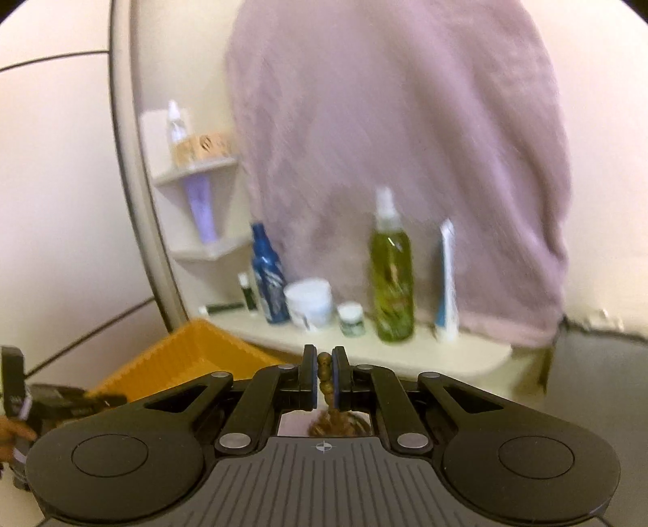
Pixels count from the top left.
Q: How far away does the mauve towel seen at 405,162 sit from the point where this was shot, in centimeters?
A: about 26.5 centimeters
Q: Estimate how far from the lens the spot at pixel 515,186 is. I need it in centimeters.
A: about 20.4 centimeters
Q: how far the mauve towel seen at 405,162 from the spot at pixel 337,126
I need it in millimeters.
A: about 89 millimeters
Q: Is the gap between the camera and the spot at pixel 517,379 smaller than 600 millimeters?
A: yes
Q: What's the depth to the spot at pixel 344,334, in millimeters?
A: about 355 millimeters
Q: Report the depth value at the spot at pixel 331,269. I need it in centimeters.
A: about 38.4 centimeters
